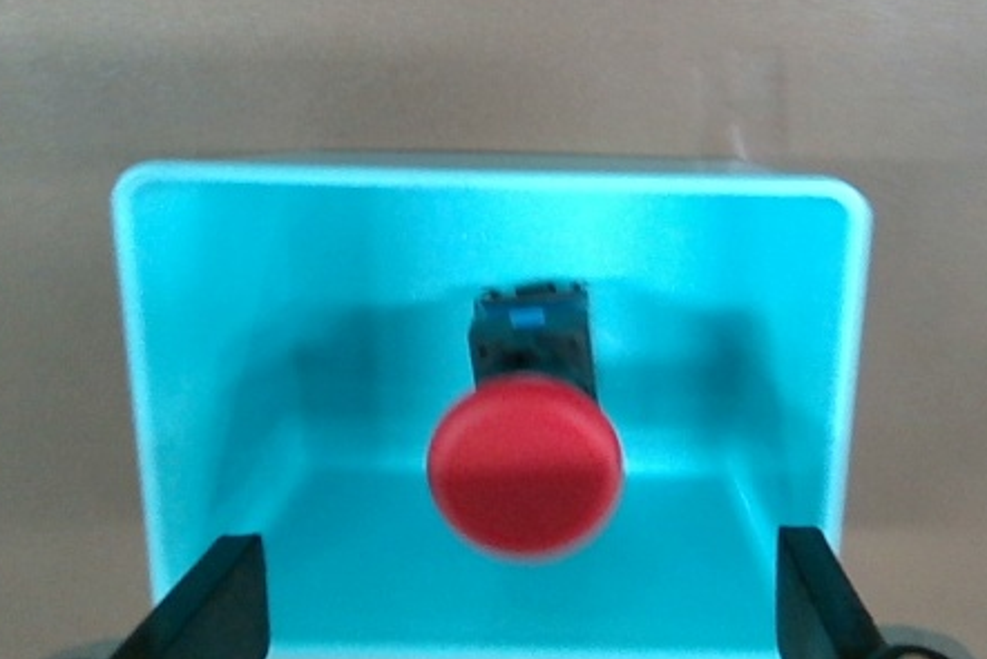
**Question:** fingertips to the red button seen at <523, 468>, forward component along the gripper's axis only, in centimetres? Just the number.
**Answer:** 1

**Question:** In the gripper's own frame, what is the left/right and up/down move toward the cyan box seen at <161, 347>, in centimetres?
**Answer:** 7 to the left and 4 up

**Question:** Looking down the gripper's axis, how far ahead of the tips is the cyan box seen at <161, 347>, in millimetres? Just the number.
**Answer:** 12

